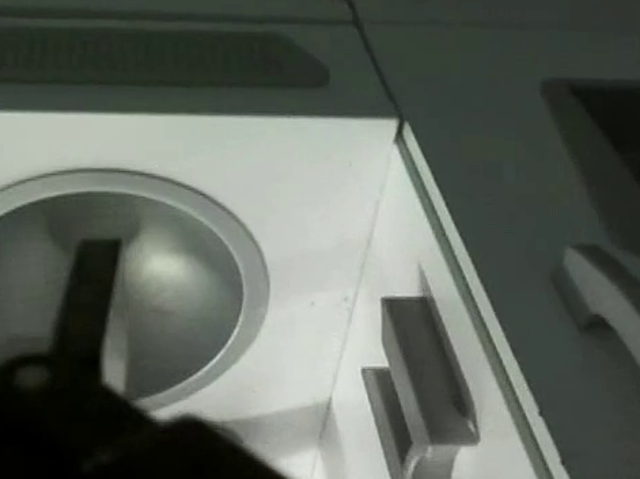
Along the camera's viewing axis, point (341, 200) is 45.0cm out.
The distance from the camera to point (402, 106) is 44.1cm.
The camera depth at point (11, 379) is 11.1cm.
Looking through the camera, point (128, 196) is about 42.8cm away.
In camera coordinates, point (246, 166) has a depth of 42.8cm.
